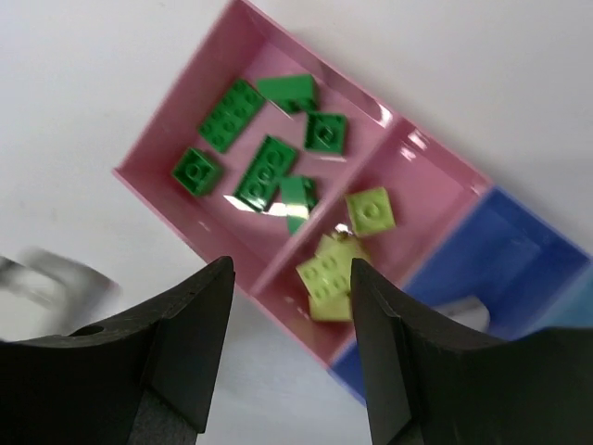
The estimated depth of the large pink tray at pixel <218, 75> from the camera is 12.0 in.
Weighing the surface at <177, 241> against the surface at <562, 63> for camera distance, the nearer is the surface at <562, 63>.
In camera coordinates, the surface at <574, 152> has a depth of 10.9 in.
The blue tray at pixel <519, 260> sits 11.2 in from the camera.
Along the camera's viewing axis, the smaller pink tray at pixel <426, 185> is 11.7 in out.
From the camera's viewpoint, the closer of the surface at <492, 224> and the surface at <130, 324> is the surface at <130, 324>.
